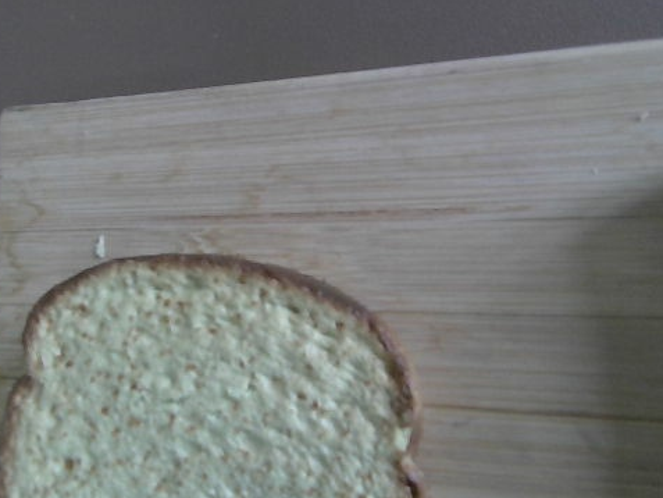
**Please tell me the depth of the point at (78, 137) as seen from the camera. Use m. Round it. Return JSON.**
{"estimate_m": 0.19}

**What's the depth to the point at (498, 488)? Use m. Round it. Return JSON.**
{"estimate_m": 0.15}

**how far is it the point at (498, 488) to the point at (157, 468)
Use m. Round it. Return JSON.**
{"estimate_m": 0.08}

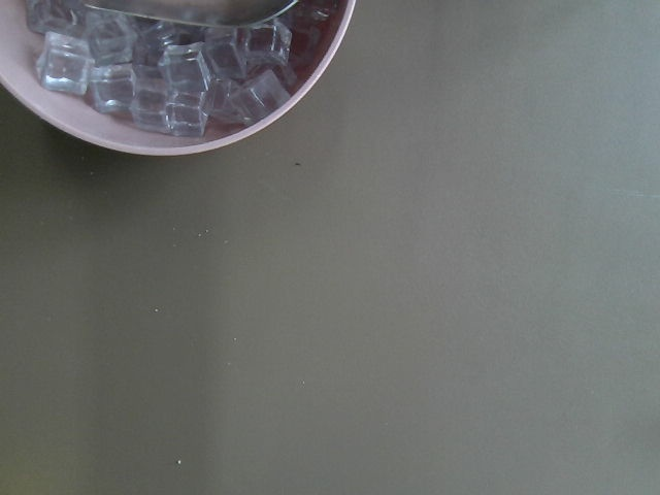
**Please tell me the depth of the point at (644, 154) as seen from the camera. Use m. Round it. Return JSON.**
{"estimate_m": 0.35}

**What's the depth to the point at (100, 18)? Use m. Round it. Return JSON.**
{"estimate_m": 0.26}

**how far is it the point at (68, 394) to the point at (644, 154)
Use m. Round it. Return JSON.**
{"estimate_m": 0.45}

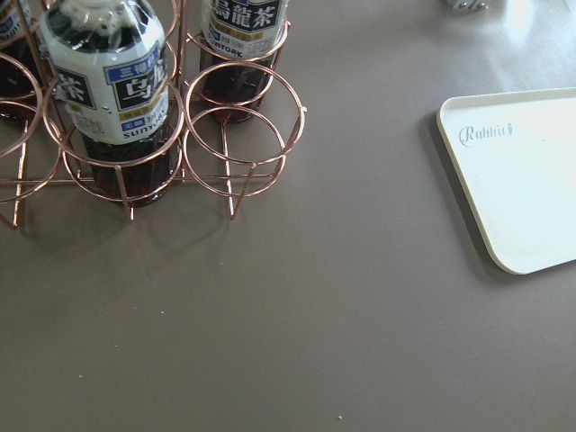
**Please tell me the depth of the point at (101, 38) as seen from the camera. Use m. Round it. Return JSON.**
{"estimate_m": 0.21}

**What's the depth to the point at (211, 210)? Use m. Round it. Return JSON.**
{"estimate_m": 0.39}

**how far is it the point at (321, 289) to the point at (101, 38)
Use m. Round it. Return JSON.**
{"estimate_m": 0.27}

